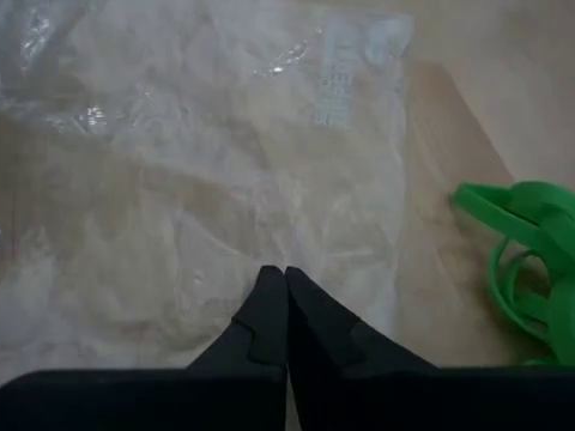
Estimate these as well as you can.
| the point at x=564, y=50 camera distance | 16.7 cm |
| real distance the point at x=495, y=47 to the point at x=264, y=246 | 12.5 cm |
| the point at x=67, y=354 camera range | 8.7 cm |
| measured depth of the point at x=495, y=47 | 15.8 cm |
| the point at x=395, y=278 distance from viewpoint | 11.7 cm |
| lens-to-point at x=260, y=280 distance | 9.6 cm |
